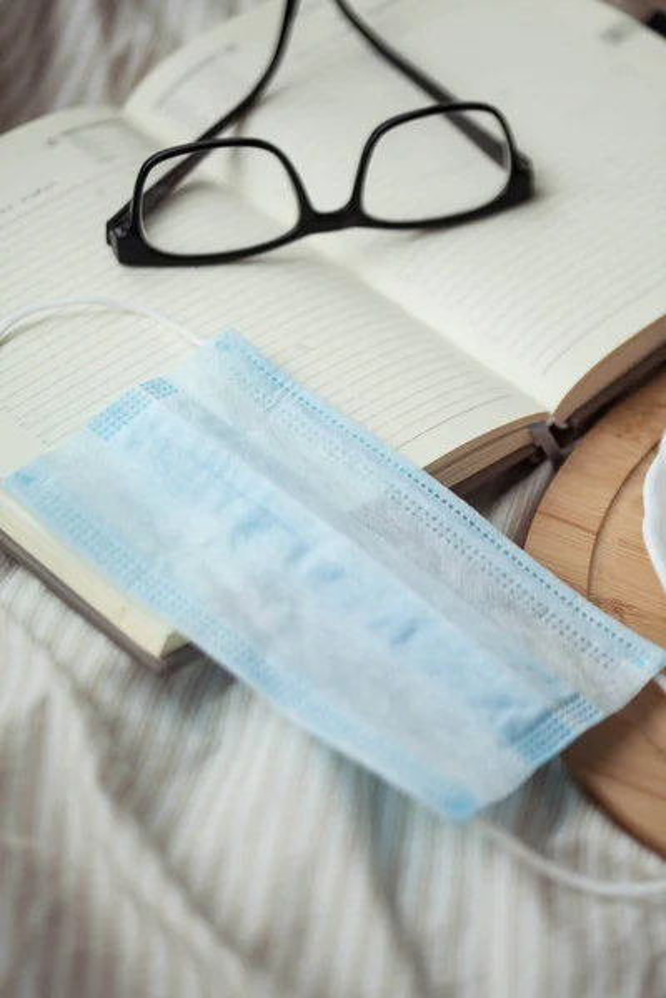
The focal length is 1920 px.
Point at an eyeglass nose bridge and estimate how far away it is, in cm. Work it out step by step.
Pixel: (332, 218)
Opposite edges: (302, 223), (362, 213)
Size in the image = sqrt((362 - 302)^2 + (223 - 213)^2) = 61 px
Physical size: about 2.0 cm
Distance from the camera = focal length * physical size / size in the image = 1920 * 2.0 / 61 = 63.0 cm
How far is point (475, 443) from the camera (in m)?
0.575
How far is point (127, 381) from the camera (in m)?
0.580
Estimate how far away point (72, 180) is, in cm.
64.3
